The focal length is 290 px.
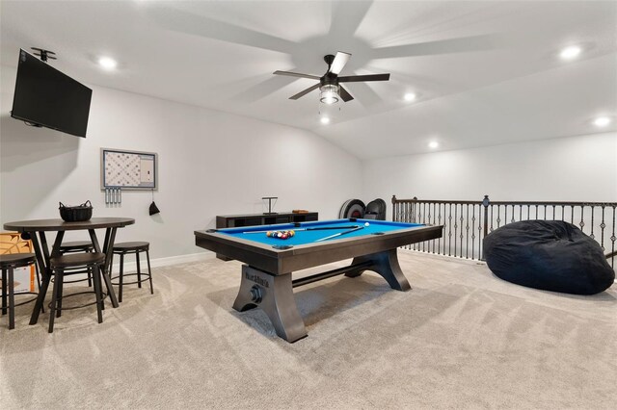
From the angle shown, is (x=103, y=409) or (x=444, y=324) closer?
(x=103, y=409)

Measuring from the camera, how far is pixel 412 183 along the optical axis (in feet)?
22.3

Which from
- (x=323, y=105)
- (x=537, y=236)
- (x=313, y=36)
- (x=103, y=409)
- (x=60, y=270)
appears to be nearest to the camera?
(x=103, y=409)

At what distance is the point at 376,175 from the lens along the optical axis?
7453mm

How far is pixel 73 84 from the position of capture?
307 centimetres

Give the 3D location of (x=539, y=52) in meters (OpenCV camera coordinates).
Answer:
(2.37, -1.57, 2.94)

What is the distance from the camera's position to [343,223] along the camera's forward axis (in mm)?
3639

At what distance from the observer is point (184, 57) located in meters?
3.08

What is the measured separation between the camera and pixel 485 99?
4.21m

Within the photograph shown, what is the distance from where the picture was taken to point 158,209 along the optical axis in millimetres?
4328

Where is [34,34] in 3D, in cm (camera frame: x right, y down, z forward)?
(-251, -157, 262)

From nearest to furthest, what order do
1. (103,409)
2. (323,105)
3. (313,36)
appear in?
(103,409)
(313,36)
(323,105)

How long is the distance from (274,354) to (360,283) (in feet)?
5.81

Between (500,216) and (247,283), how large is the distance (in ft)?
17.3

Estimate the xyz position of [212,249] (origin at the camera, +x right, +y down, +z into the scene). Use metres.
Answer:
(-0.79, 0.37, 2.36)

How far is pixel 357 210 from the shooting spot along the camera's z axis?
7180mm

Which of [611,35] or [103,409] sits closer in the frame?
[103,409]

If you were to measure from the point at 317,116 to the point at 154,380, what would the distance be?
4768mm

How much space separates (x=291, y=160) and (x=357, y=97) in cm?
207

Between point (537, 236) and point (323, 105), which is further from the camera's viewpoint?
point (323, 105)

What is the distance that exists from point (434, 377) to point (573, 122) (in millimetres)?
4786

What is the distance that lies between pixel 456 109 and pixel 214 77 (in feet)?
12.2

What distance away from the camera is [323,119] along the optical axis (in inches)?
221
